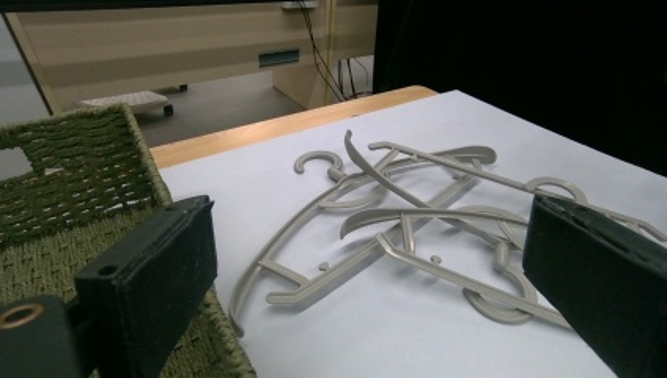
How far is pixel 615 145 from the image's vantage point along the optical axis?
93.3 centimetres

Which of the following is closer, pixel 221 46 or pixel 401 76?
pixel 221 46

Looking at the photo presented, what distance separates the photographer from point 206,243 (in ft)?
0.289

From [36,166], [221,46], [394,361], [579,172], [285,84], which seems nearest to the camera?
[394,361]

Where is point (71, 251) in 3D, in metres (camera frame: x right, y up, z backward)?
(-0.243, -0.058, -0.313)

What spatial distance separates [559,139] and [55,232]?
71.3cm

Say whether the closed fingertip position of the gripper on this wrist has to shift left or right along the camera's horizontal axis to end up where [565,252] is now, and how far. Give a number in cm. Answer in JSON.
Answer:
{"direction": "right", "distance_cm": 4.4}

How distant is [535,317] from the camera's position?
0.979 ft

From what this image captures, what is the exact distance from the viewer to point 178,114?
6.054 ft

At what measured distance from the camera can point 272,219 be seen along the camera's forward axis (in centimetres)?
37.6

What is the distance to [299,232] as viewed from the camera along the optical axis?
363 mm

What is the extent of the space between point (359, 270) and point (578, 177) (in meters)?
0.376

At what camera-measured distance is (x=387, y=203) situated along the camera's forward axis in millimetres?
413

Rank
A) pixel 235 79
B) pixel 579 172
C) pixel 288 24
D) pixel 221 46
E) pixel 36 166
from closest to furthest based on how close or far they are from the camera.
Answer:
pixel 36 166, pixel 579 172, pixel 221 46, pixel 288 24, pixel 235 79

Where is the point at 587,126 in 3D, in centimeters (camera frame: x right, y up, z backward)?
(73.5, 17.9, -98.2)

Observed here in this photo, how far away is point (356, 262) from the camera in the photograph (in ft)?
1.067

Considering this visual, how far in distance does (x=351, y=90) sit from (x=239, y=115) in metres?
0.671

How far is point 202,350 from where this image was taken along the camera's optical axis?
0.814ft

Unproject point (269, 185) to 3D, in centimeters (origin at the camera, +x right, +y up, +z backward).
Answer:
(-8.0, 0.4, -42.3)

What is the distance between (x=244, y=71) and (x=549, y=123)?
1242mm

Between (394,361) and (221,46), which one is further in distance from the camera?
(221,46)

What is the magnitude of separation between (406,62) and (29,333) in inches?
66.26

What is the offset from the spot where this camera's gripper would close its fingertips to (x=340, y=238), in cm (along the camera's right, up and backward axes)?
(-0.3, -4.5, -24.4)

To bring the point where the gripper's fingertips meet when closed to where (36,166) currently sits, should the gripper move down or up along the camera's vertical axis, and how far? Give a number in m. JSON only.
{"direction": "up", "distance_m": 0.027}

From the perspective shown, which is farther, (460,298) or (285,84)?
(285,84)

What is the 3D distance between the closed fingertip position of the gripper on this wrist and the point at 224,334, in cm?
8.6

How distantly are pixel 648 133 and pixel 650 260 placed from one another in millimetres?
1109
